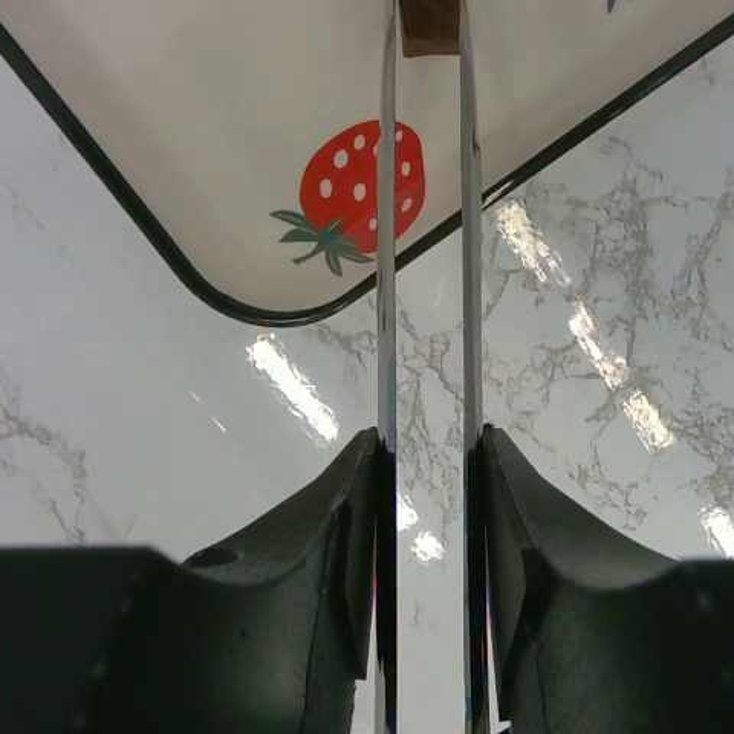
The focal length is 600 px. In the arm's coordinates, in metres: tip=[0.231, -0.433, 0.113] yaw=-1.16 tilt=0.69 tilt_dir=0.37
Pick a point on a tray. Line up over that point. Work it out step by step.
Tray: at (170, 124)
Spot straight below the gripper: (424, 369)
Offset right in the picture: about -0.092 m
Offset up in the picture: about 0.094 m
Picture right, in the arm's axes = (cos(yaw), sin(yaw)) = (cos(-1.16), sin(-1.16)) = (0.399, -0.917)
Picture up, in the arm's axes = (-sin(yaw), cos(yaw)) = (0.917, 0.399)
Move = offset right * picture right + offset up * picture up = -0.092 * (0.399, -0.917) + 0.094 * (0.917, 0.399) = (0.049, 0.122) m
Target = tip + move = (0.231, -0.433) + (0.049, 0.122) = (0.280, -0.311) m
Distance to move = sqrt(0.049^2 + 0.122^2) = 0.131 m
Lined up to begin with (within 0.02 m)? 0.131 >= 0.02, so no
